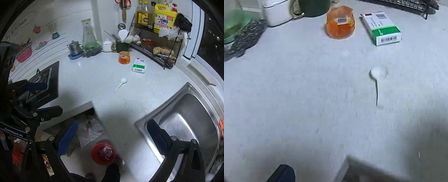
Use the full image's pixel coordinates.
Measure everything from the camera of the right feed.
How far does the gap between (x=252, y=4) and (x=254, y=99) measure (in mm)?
317

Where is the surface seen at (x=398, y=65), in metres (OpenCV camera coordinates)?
(0.116, -0.050, 0.353)

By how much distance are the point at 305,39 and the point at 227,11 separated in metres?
0.238

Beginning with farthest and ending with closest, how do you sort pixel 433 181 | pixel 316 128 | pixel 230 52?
pixel 230 52 → pixel 316 128 → pixel 433 181

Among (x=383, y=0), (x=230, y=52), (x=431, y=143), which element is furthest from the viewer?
(x=383, y=0)

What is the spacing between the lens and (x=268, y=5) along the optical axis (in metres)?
0.451

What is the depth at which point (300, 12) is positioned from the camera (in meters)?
0.499

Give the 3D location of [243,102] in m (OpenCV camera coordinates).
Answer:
(-0.176, 0.018, 0.338)

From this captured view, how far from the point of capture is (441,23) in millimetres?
443

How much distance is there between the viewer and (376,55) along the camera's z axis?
377 millimetres

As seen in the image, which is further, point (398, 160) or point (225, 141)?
point (225, 141)

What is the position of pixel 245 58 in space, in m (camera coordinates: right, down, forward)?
(-0.217, -0.079, 0.426)

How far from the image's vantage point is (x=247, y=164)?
26.0 centimetres

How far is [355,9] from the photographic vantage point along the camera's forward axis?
508mm

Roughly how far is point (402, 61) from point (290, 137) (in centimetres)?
24.4

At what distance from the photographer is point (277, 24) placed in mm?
490

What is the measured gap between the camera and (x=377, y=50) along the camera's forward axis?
38.5cm

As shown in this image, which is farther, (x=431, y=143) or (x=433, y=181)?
(x=431, y=143)

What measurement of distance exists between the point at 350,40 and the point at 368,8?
0.161 metres

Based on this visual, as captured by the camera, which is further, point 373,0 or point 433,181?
point 373,0

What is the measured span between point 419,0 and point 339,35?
0.237 metres

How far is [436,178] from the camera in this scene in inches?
8.40

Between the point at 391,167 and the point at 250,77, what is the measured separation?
31.9cm
